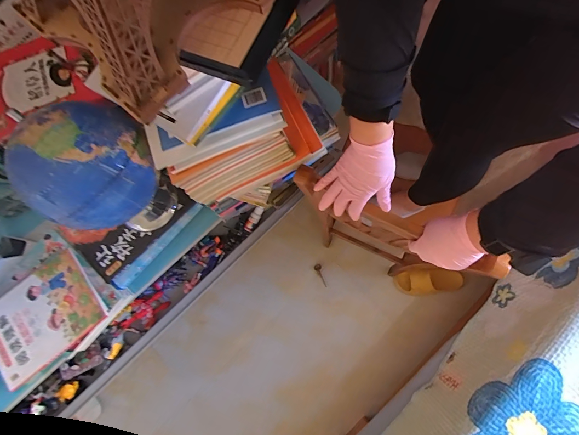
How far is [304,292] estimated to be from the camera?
1345 millimetres

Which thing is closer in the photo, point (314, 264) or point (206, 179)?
point (206, 179)

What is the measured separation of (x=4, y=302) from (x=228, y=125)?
0.53 m

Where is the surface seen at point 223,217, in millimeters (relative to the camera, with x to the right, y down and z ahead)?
(-140, -1, 692)

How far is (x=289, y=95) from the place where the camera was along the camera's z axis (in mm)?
574

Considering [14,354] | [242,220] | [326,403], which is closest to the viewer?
[14,354]

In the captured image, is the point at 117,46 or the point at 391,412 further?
the point at 391,412

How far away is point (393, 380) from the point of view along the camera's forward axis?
118.2 centimetres

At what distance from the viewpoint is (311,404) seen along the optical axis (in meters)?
1.20

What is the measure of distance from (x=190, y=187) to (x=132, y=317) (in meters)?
0.41

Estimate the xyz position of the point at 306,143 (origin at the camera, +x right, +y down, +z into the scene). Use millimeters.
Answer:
(30, -128, 549)

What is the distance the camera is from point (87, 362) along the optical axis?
2.363 ft

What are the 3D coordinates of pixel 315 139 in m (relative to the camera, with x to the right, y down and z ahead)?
(0.047, -0.138, 0.559)

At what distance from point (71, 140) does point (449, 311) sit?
131.9 cm

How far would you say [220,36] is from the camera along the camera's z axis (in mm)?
326

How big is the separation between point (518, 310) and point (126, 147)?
92.1 cm

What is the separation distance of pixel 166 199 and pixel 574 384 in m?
0.91

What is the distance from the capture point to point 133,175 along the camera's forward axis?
18.96 inches

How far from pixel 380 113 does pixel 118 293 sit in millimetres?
573

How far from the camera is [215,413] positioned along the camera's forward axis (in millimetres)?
1142

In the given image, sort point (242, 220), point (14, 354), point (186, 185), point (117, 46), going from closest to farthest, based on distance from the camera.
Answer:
point (117, 46), point (186, 185), point (14, 354), point (242, 220)

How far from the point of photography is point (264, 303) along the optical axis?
52.29 inches

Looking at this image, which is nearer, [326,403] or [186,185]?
[186,185]
